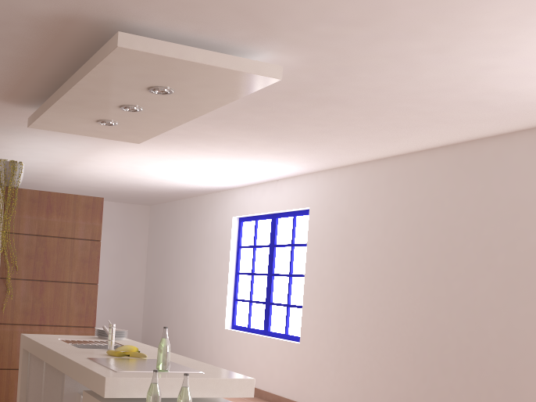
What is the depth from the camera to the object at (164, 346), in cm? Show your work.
Edges: (165, 326), (162, 371)
Physical size across the line of sight: about 24.0 cm
Apparent size = sqrt((165 - 162)^2 + (371 - 326)^2) = 45 px
Focal length: about 690 px
Depth = focal length * physical size / apparent size = 690 * 24.0 / 45 = 368.0 cm
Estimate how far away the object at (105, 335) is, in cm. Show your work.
Edges: (95, 334), (127, 334)
Physical size across the line of sight: about 24.7 cm
Apparent size = 127 - 95 = 32 px
Depth = focal length * physical size / apparent size = 690 * 24.7 / 32 = 532.6 cm
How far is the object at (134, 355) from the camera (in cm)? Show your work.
Edges: (125, 354), (147, 357)
Physical size across the line of sight: about 13.7 cm
Apparent size = sqrt((147 - 125)^2 + (357 - 354)^2) = 22 px
Depth = focal length * physical size / apparent size = 690 * 13.7 / 22 = 429.7 cm
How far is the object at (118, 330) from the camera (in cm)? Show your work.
Edges: (95, 332), (127, 330)
Physical size across the line of sight: about 24.8 cm
Apparent size = sqrt((127 - 95)^2 + (332 - 330)^2) = 32 px
Depth = focal length * physical size / apparent size = 690 * 24.8 / 32 = 534.8 cm
